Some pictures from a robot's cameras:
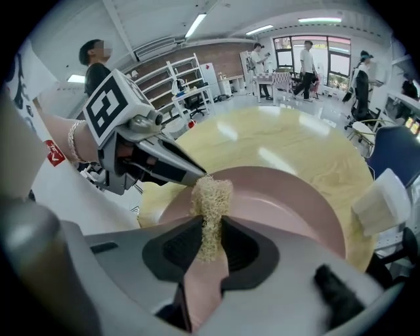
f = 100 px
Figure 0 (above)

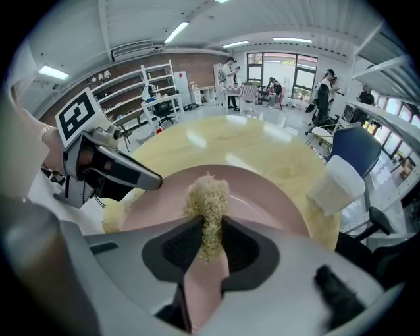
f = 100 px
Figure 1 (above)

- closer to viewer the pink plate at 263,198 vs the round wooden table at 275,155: the pink plate
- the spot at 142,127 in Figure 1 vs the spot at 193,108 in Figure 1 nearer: the spot at 142,127 in Figure 1
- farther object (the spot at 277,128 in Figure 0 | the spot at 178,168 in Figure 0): the spot at 277,128 in Figure 0
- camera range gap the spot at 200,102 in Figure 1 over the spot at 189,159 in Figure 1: 394.9 cm
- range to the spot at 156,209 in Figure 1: 15.1 cm
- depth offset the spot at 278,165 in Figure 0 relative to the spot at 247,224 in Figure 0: 8.9 cm
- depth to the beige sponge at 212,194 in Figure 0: 10.8 cm
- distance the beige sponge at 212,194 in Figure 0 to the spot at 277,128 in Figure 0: 26.4 cm
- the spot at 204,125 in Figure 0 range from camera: 37.3 cm
